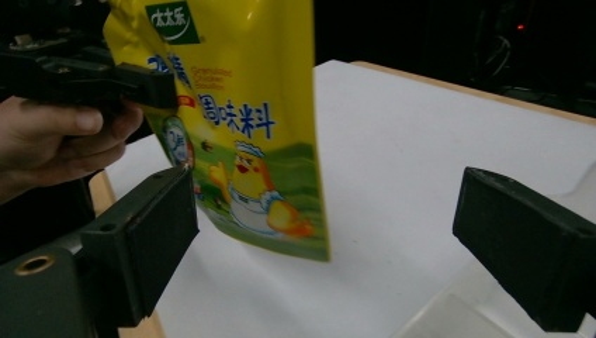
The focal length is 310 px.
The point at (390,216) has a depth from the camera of 30.3cm.
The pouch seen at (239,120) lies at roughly 16.8cm from the camera.
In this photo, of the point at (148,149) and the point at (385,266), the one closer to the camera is the point at (385,266).
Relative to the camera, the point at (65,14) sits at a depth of 22.1cm.
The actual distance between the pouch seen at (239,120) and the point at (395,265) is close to 18.3cm.
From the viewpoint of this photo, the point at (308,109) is 14.4cm away.
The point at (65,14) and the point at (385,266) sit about 31.6cm from each other.
